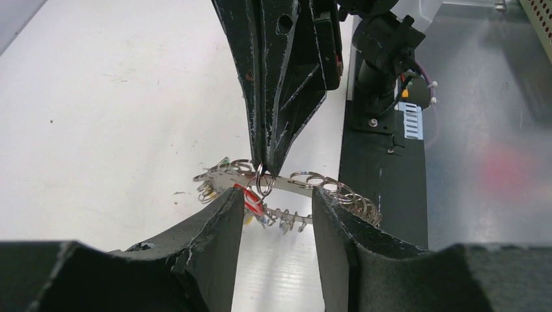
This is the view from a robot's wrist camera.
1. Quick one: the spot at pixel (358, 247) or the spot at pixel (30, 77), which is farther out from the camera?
the spot at pixel (30, 77)
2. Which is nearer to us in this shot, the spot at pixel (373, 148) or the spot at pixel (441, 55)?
the spot at pixel (373, 148)
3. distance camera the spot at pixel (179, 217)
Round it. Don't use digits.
forty-two centimetres
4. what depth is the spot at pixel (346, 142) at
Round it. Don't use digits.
forty-six centimetres
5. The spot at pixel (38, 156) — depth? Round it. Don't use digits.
forty-seven centimetres
